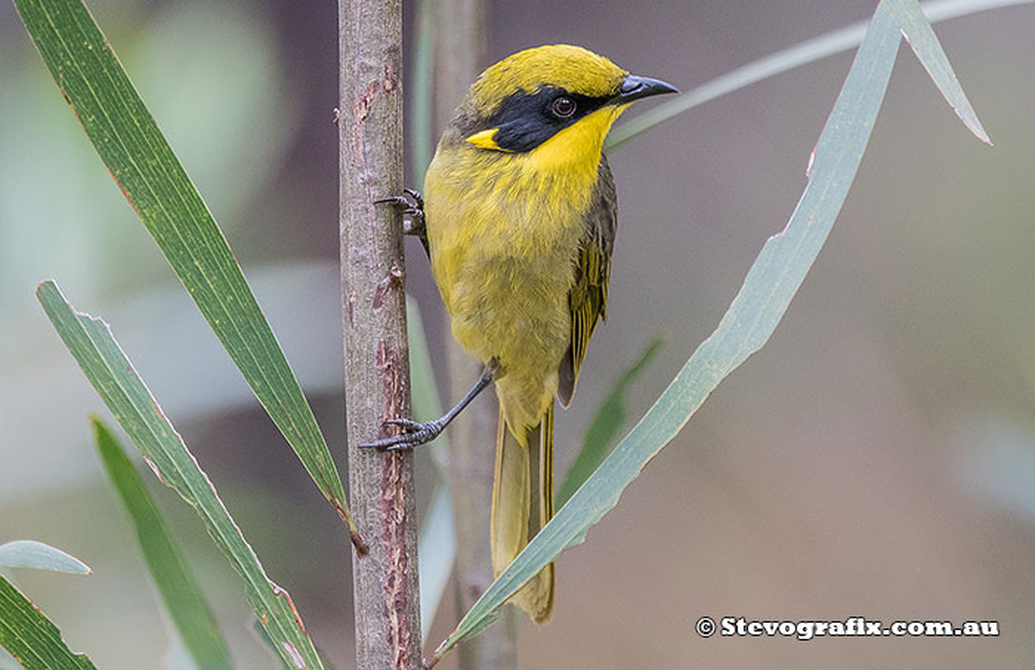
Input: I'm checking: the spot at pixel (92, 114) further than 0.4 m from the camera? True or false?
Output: false
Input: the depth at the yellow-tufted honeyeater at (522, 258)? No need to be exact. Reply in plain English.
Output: In camera coordinates, the yellow-tufted honeyeater at (522, 258) has a depth of 46 cm.
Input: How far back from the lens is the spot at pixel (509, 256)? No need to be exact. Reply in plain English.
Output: The distance between the lens and the spot at pixel (509, 256) is 46 cm.
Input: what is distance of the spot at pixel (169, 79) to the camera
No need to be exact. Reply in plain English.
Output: In camera coordinates, the spot at pixel (169, 79) has a depth of 48 cm.
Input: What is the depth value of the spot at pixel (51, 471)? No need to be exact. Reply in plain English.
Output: The z-distance from the camera to the spot at pixel (51, 471) is 48 cm.
